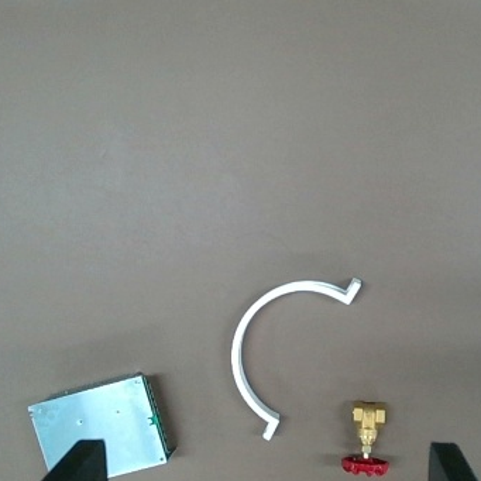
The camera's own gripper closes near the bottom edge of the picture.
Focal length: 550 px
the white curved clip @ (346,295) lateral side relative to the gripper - right
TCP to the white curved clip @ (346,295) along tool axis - 42 cm
